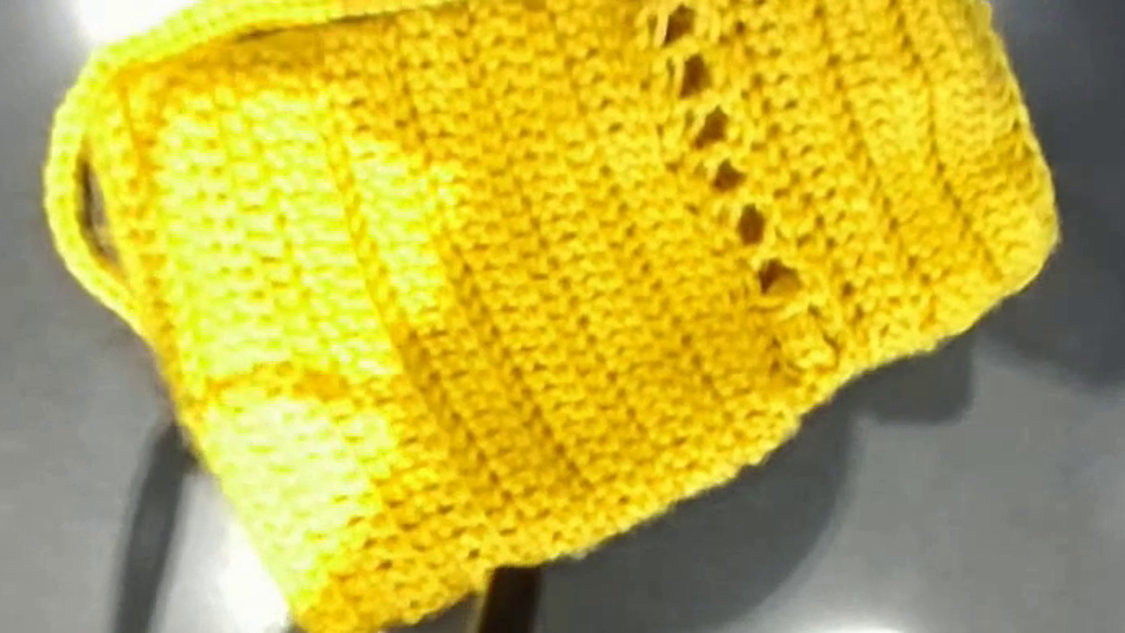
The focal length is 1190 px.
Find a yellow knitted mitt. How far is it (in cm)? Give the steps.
Pixel: (520, 231)
Opposite edges: (161, 372), (993, 28)
Span in the image = √((993 - 161)² + (372 - 28)²) = 900 px
Physical span ≈ 26.2 cm
Distance = focal length × physical span / span in the image = 1190 × 26.2 / 900 = 34.6 cm
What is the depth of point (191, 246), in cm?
33.2
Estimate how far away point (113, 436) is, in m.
0.355
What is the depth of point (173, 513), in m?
0.359
